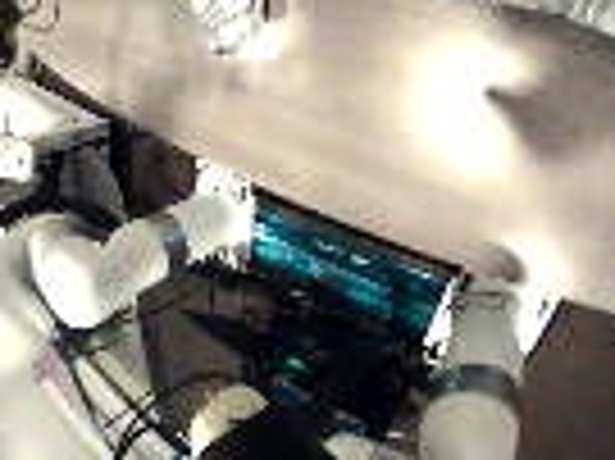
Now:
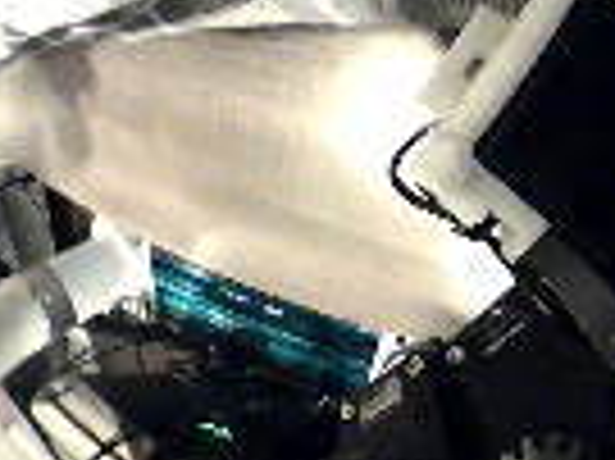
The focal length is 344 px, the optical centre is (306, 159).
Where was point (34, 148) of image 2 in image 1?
[159, 113]
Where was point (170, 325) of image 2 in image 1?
[258, 273]
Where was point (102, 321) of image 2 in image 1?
[200, 266]
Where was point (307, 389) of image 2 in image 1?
[376, 331]
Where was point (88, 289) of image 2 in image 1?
[201, 235]
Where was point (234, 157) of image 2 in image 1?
[364, 130]
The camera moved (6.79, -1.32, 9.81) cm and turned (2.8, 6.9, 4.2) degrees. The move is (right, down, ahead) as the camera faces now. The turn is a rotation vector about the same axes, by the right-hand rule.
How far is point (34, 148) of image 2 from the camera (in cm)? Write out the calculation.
Match in image 1: (159, 113)
Lens distortion: too large to triangulate
Estimated depth ≈ 37.8 cm
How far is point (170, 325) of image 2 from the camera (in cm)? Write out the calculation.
Match in image 1: (258, 273)
Lens distortion: too large to triangulate
Estimated depth ≈ 47.5 cm
